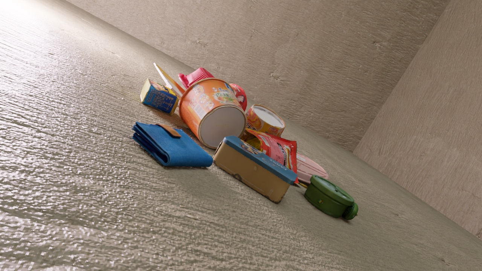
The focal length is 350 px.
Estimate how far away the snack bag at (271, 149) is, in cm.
87.6
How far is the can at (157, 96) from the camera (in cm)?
90.7
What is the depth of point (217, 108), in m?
0.767
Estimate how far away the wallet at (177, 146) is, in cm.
62.4
